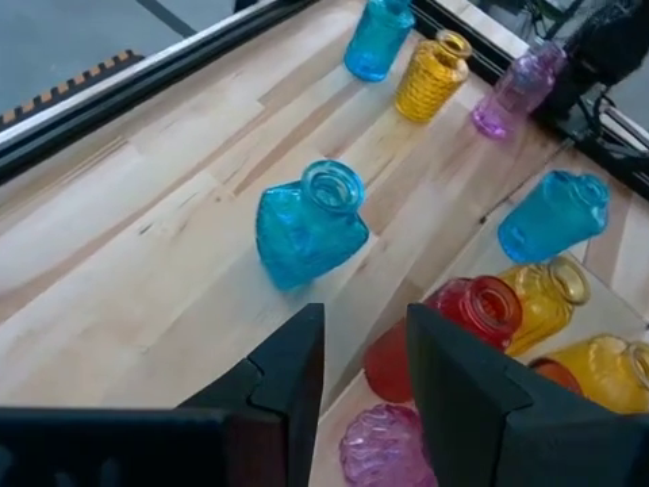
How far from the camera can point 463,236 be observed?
49.9cm

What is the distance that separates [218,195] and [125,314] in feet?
0.461

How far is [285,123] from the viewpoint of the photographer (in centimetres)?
49.8

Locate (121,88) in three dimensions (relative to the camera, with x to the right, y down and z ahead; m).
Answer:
(-0.199, -0.151, 0.430)

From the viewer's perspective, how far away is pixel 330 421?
1.126ft

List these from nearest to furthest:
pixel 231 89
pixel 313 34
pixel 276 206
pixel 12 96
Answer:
pixel 276 206
pixel 231 89
pixel 313 34
pixel 12 96

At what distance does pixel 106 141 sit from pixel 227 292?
187 millimetres

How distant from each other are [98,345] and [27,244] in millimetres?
102

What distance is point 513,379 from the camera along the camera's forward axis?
0.218ft

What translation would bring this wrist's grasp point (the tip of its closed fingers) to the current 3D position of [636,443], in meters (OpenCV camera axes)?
(0.016, -0.003, -0.072)

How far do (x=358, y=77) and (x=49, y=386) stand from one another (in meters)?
0.484

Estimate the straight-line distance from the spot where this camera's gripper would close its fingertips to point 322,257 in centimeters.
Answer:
22.7

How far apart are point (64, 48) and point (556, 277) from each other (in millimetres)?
1779

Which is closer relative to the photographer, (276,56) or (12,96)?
(276,56)

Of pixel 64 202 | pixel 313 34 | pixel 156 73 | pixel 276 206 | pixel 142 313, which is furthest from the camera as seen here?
pixel 313 34

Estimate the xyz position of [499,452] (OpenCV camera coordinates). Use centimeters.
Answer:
(2.5, 2.9, 6.1)

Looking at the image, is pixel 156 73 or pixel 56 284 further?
pixel 156 73

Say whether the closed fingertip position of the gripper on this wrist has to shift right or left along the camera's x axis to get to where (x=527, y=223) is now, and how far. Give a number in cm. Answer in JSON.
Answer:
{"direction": "right", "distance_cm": 19.0}

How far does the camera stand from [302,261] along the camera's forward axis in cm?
33.7

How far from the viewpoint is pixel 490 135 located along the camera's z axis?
60.4cm

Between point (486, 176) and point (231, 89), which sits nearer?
point (231, 89)

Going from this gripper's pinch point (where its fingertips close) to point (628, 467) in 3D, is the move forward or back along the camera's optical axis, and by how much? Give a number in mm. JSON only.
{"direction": "back", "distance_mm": 71}

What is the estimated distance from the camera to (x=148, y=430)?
0.111 ft

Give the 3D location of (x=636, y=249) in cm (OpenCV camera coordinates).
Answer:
(42.7, 0.8, 58.8)

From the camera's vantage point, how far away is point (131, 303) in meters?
0.348

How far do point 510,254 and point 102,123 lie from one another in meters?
0.442

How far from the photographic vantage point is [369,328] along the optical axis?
1.324 ft
